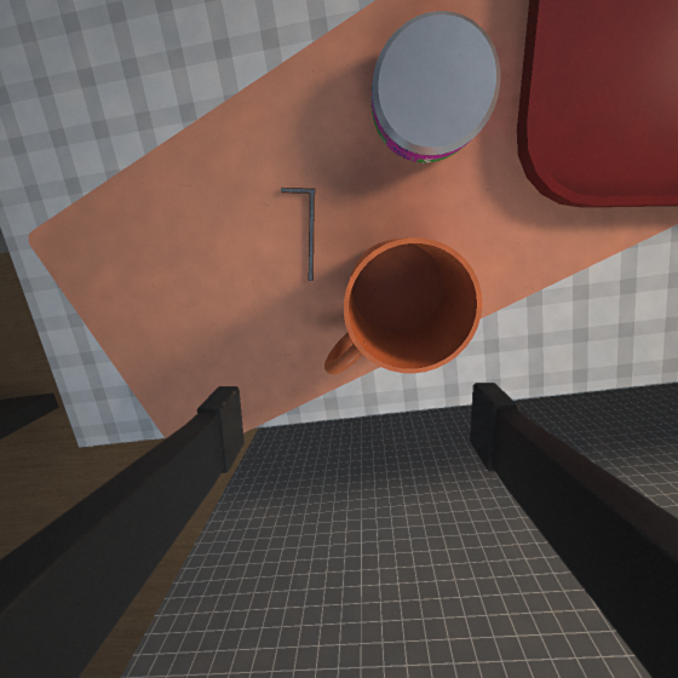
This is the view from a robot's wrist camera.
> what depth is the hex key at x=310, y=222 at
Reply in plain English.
Roughly 12.0 inches.
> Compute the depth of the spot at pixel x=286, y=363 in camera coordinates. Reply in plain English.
Estimated at 13.4 inches.
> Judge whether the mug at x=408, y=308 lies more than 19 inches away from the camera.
no
